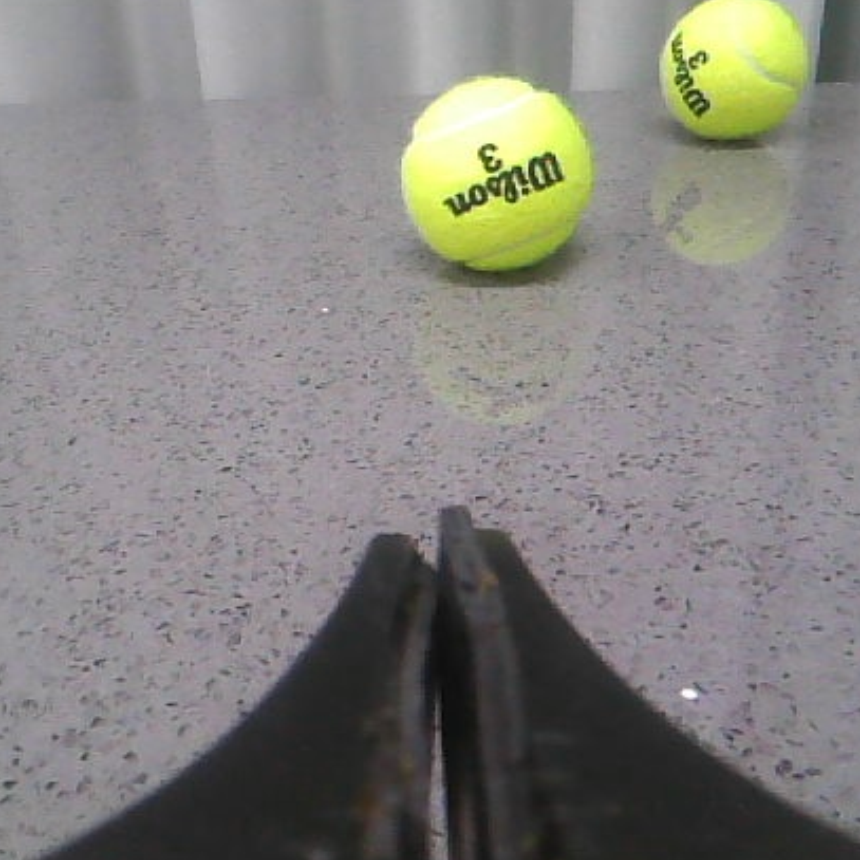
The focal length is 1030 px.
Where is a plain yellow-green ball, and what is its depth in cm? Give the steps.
Position in the image: (499, 174)
Edge pixels: (497, 77), (497, 269)
Size in pixels = 269 − 77 = 192 px
Physical size ≈ 6.6 cm
Distance = focal length × physical size / size in pixels = 1030 × 6.6 / 192 = 35.4 cm
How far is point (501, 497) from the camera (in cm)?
25.2
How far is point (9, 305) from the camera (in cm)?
37.2
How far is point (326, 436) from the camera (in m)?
0.282
